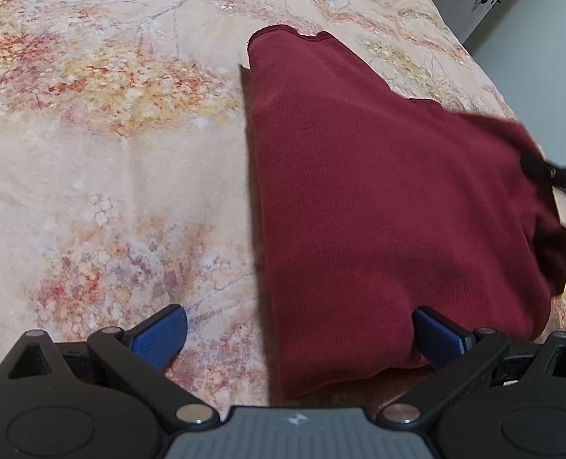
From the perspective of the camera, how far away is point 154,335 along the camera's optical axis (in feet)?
0.365

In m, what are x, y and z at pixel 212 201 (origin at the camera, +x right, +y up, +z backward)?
(-0.037, 0.015, -0.182)

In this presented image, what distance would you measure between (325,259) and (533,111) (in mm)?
2192

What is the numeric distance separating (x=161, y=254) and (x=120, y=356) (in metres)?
0.075

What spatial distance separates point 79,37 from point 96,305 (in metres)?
0.219

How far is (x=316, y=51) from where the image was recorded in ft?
0.817

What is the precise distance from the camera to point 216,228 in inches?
6.82

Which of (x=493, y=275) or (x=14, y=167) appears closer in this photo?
(x=14, y=167)

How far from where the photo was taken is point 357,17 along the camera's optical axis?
23.14 inches

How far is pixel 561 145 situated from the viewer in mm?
1418

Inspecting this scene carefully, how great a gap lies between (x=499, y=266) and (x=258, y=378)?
15.0 centimetres

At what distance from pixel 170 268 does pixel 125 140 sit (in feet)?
0.269

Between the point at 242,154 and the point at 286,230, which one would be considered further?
the point at 242,154

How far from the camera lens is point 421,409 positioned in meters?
0.060

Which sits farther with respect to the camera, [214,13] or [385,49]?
[385,49]

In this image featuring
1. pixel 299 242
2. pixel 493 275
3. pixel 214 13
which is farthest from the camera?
pixel 214 13

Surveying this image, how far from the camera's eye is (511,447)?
4.2cm

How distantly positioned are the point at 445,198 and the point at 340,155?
6.6 cm

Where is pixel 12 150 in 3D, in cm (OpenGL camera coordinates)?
(-14.0, 4.0, -13.8)

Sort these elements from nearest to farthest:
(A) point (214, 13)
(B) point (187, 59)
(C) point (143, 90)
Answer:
(C) point (143, 90), (B) point (187, 59), (A) point (214, 13)

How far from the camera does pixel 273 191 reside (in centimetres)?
16.3

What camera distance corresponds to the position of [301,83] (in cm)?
20.4

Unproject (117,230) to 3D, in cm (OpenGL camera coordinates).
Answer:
(-7.5, -0.1, -14.8)
